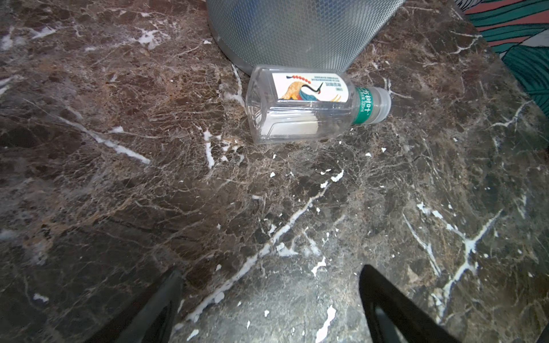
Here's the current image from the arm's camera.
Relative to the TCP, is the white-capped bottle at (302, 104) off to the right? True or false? True.
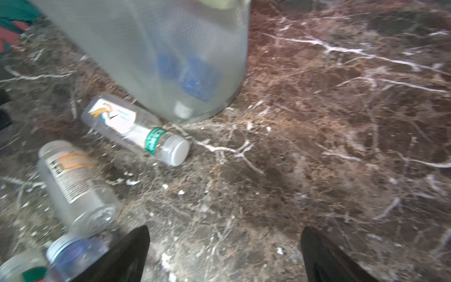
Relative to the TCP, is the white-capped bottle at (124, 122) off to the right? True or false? False.
